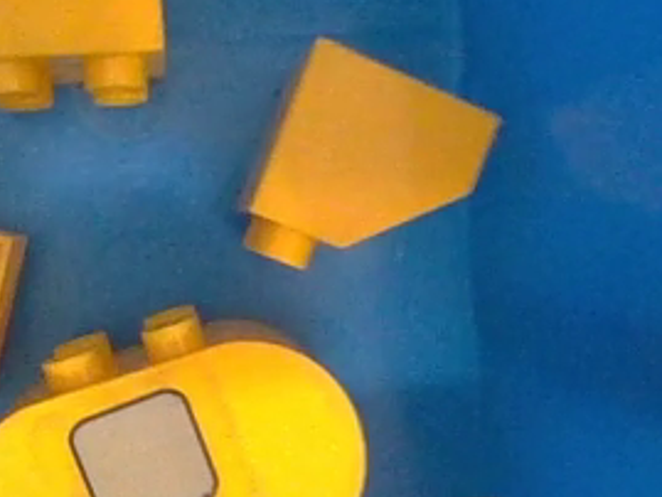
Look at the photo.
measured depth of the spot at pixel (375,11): 183 mm
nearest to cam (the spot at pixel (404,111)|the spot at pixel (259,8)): The spot at pixel (404,111)
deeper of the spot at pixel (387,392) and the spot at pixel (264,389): The spot at pixel (387,392)
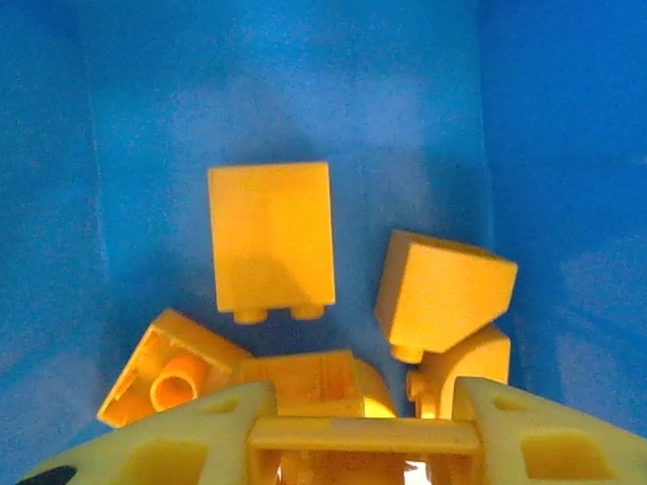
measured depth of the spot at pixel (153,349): 161 mm
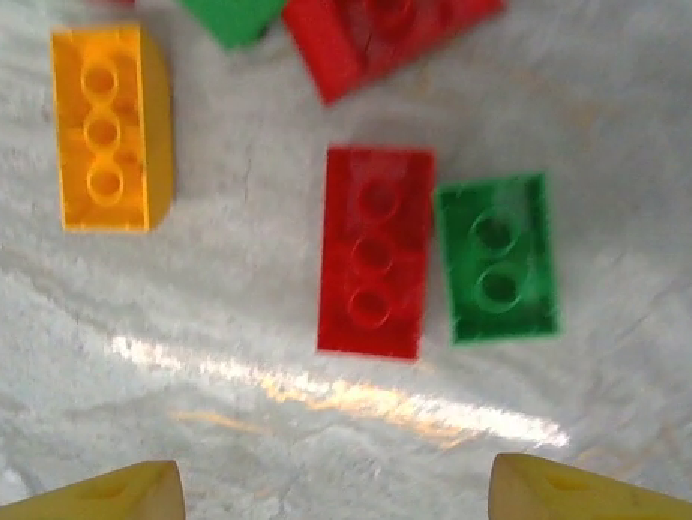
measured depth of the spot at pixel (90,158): 191 mm
